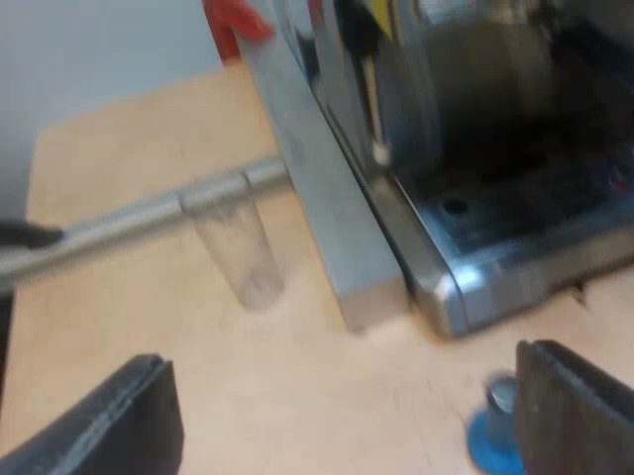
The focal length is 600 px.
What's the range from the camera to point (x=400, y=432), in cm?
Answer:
about 40.5 cm
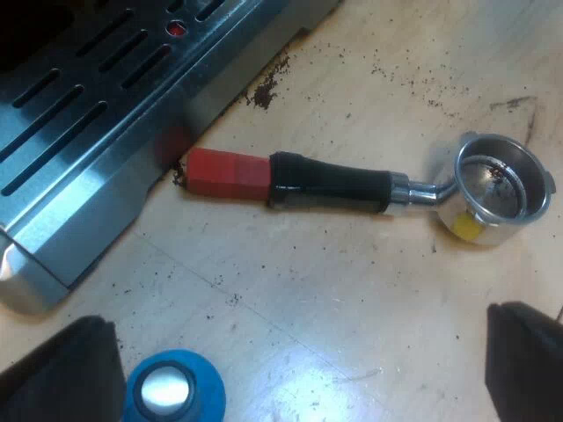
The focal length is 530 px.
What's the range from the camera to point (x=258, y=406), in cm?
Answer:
about 27.7 cm
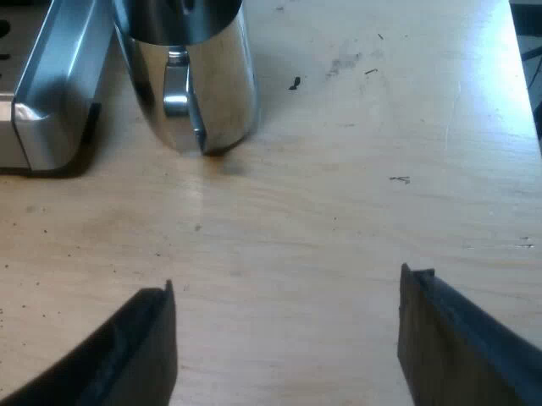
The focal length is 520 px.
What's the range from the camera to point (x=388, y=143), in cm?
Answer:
about 34.5 cm
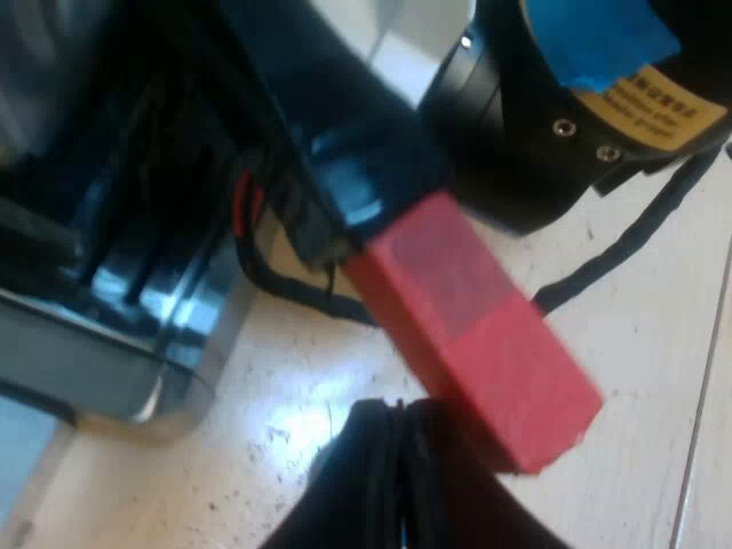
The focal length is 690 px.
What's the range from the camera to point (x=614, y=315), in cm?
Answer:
about 35.2 cm
